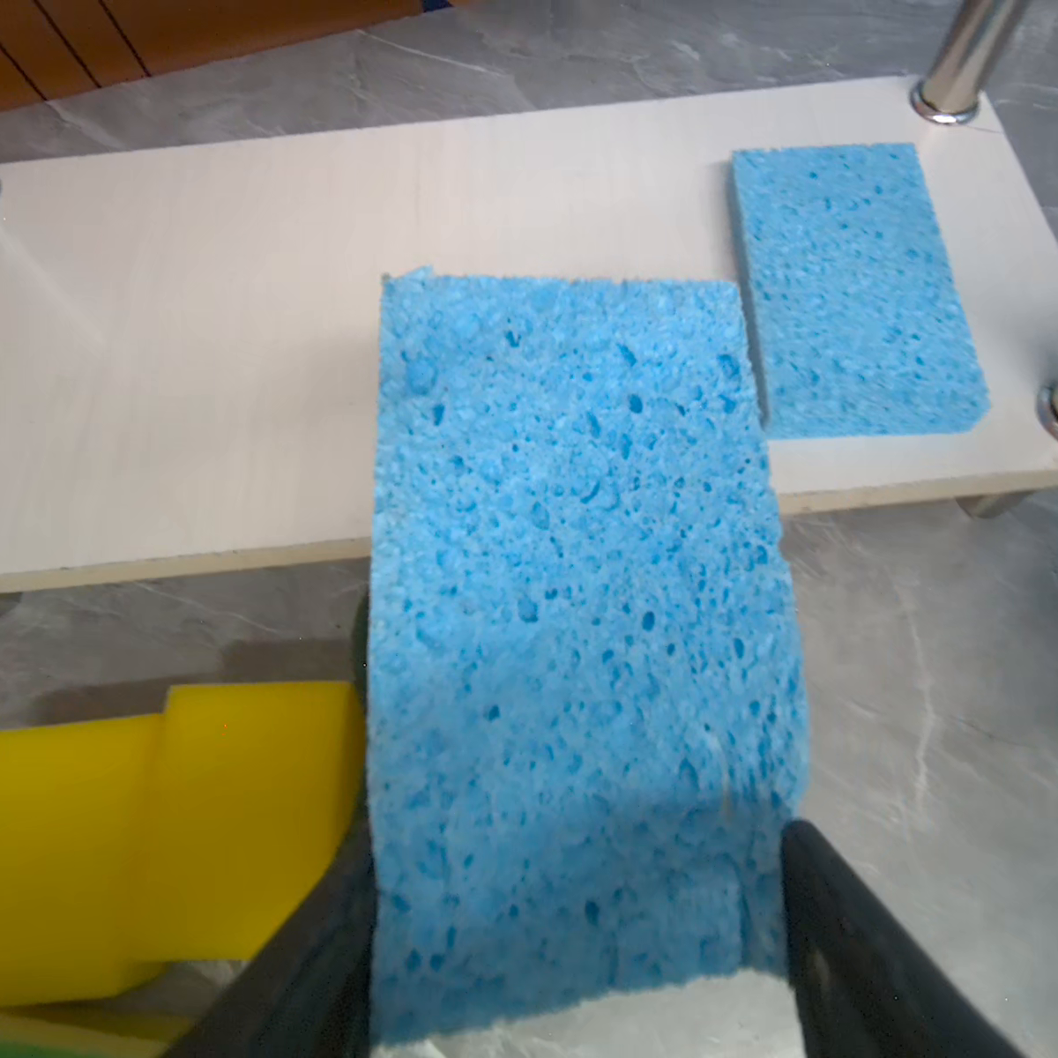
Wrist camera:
Before the grasp: does the blue sponge @ 589,718 fit within a 9.2 cm grip aperture?
yes
How far does the camera sit from the blue sponge @ 589,718? In centimetres, please. Number only.
9.3
